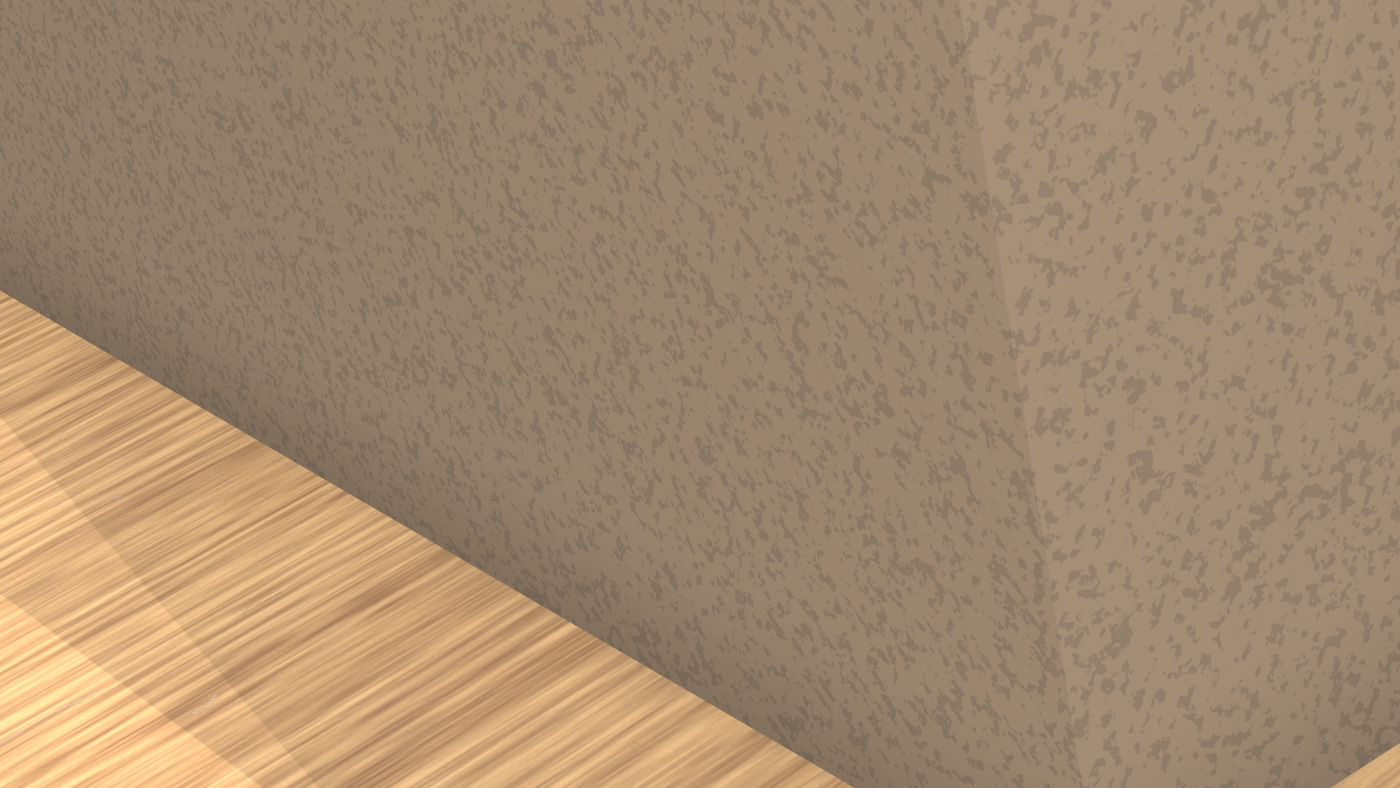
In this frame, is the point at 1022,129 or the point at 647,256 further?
the point at 647,256

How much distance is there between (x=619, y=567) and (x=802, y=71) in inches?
6.42

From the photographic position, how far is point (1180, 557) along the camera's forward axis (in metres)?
0.58

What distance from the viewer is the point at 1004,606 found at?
577mm

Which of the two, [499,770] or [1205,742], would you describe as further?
[499,770]

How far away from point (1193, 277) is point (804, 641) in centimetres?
12.0

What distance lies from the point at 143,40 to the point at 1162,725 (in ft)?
1.03

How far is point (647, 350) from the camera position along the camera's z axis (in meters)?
0.64

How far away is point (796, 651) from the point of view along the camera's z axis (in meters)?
0.65

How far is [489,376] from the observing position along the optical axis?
70.5 centimetres

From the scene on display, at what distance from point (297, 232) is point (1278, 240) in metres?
0.26

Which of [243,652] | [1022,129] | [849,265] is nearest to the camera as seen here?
[1022,129]

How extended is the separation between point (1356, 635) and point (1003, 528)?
0.09 meters

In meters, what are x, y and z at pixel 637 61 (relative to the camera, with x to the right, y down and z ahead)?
(-0.011, -0.059, 0.602)

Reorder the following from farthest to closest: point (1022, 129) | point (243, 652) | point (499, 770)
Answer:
1. point (243, 652)
2. point (499, 770)
3. point (1022, 129)

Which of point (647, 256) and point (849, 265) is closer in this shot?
point (849, 265)

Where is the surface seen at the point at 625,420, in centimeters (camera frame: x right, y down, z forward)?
(-1.4, 0.5, 66.3)

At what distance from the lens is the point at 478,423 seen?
71.9 centimetres

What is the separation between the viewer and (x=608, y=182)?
629 mm

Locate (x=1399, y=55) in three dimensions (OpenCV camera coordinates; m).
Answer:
(0.119, -0.057, 0.577)

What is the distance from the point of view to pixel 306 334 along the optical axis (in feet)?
2.54

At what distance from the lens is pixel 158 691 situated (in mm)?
732

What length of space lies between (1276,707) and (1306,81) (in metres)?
0.12
